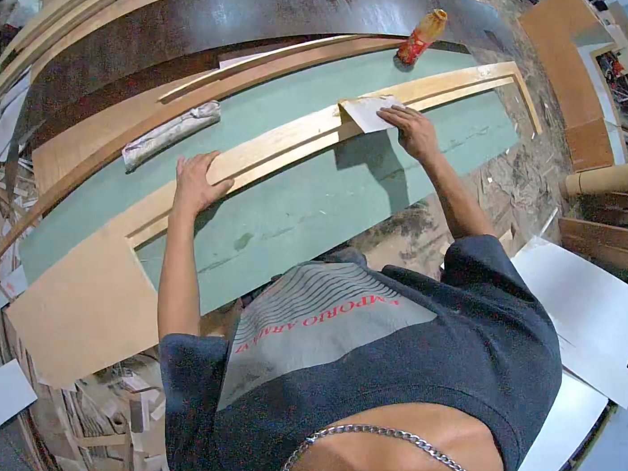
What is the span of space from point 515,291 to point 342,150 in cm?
48.0

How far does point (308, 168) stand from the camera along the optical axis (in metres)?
0.607

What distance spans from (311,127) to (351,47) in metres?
0.317

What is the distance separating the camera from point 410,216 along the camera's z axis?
4.926 ft

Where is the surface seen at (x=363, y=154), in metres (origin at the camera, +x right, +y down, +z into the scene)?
(0.117, -0.192, 0.627)

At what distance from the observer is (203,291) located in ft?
1.875

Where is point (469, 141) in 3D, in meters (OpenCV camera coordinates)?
(0.458, -0.277, 0.686)

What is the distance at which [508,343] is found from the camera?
0.684 ft

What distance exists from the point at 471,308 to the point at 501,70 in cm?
92.2

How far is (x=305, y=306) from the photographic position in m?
0.353

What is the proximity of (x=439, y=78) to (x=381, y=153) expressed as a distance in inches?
11.64

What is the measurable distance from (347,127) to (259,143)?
0.661ft

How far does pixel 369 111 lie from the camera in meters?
0.538

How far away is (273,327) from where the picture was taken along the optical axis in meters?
0.331

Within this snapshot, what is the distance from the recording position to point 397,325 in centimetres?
24.0

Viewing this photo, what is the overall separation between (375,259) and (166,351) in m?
1.308

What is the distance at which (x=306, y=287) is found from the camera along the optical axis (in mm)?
401

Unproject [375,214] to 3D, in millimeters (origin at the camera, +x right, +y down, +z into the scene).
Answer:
(145, -50, 639)
